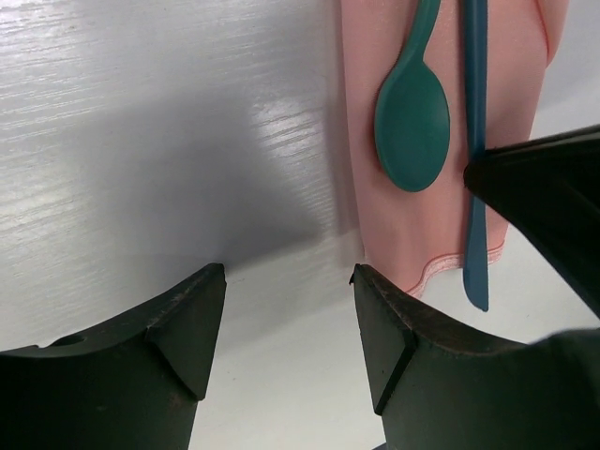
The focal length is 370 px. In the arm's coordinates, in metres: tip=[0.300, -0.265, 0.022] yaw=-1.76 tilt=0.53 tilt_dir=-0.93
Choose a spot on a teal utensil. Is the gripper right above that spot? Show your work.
Teal utensil: at (475, 281)
Where the gripper would land: (278, 254)
Error right in the image ~ 0.121 m
Error up in the image ~ -0.046 m
Image right, in the arm's axes = (cos(yaw), sin(yaw)) = (cos(-1.76), sin(-1.76)) = (-0.188, -0.982)
Image up, in the arm's axes = (-sin(yaw), cos(yaw)) = (0.982, -0.188)
Move = error right * image right + error up * image up = 0.121 * (-0.188, -0.982) + (-0.046) * (0.982, -0.188) = (-0.068, -0.110) m
New position = tip + move = (0.300, -0.265) + (-0.068, -0.110) = (0.232, -0.375) m
Distance to move = sqrt((-0.068)**2 + (-0.110)**2) = 0.129 m
Lined up (within 0.02 m)? 0.129 >= 0.02, so no
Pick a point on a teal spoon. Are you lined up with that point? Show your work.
Teal spoon: at (411, 110)
Where the gripper would land: (278, 254)
Error right in the image ~ 0.055 m
Error up in the image ~ 0.058 m
Image right, in the arm's axes = (cos(yaw), sin(yaw)) = (cos(-1.76), sin(-1.76)) = (-0.188, -0.982)
Image up, in the arm's axes = (-sin(yaw), cos(yaw)) = (0.982, -0.188)
Move = error right * image right + error up * image up = 0.055 * (-0.188, -0.982) + 0.058 * (0.982, -0.188) = (0.047, -0.065) m
New position = tip + move = (0.300, -0.265) + (0.047, -0.065) = (0.347, -0.330) m
Distance to move = sqrt(0.047**2 + (-0.065)**2) = 0.080 m
Lined up (within 0.02 m)? 0.080 >= 0.02, so no
